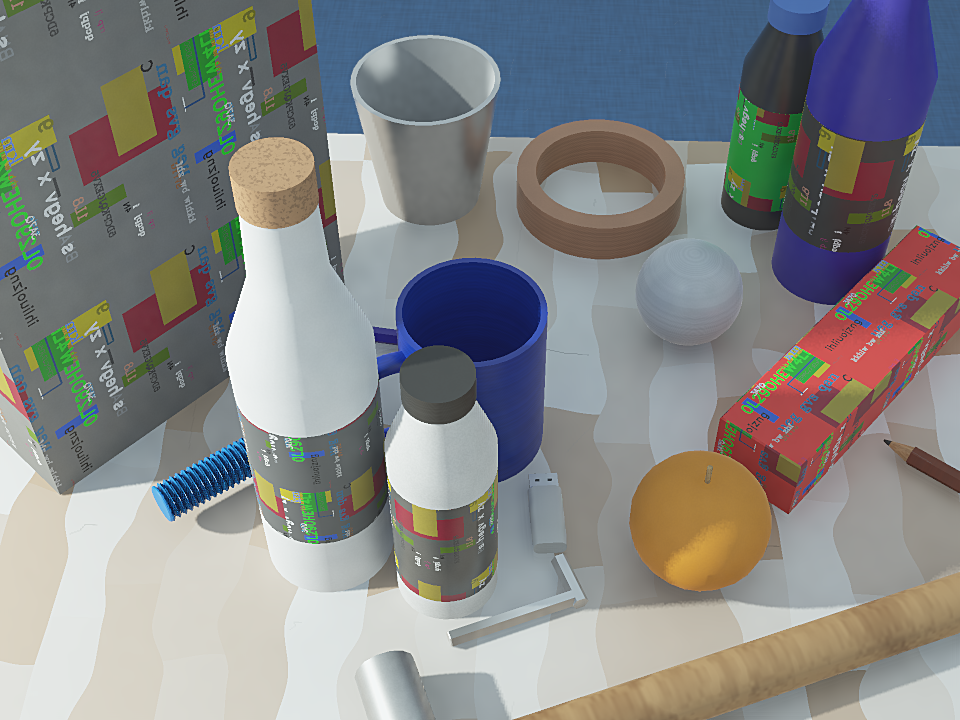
Looking through the camera, the box at <845, 369> is about 66.1 centimetres away.
Looking at the cup at <427, 153> and the spot at <340, 126>, the one further back is the spot at <340, 126>.
In camera coordinates, the bottle at <443, 486> has a depth of 53.7 centimetres.
The z-distance from the camera to the hex key at <530, 610> is 60.6 centimetres.
